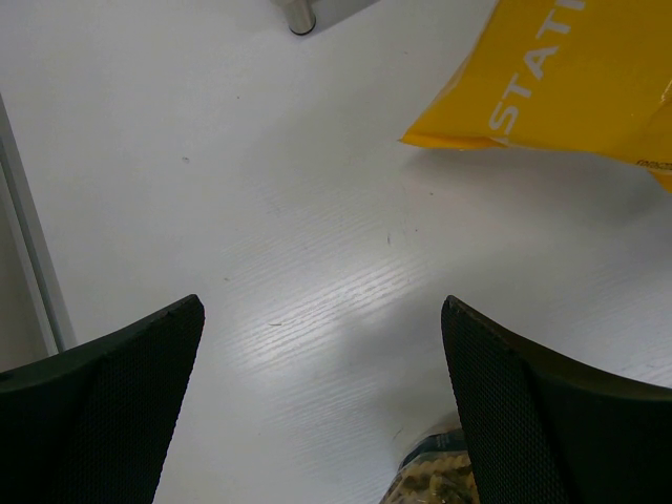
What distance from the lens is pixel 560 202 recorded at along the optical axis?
1.038ft

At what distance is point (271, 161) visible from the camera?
0.357 m

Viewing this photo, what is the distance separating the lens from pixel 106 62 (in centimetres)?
39.8

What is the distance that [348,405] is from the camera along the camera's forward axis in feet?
1.055

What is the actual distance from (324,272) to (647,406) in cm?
29.1

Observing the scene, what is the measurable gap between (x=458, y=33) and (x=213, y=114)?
22.4cm

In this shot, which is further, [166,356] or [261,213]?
[261,213]

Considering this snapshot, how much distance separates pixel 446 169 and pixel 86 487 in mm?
310

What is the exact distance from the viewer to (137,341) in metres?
0.099

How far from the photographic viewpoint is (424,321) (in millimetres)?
321

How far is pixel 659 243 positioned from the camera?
30.2 centimetres

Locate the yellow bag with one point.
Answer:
(567, 84)

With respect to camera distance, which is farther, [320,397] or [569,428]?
[320,397]

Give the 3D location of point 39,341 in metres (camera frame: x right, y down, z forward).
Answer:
(-0.277, 0.080, 0.381)

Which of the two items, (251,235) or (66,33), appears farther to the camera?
(66,33)

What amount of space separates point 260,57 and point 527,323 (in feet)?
1.051

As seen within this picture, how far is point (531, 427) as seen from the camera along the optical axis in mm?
78

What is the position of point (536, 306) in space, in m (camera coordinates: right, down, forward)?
(0.151, 0.038, 0.310)
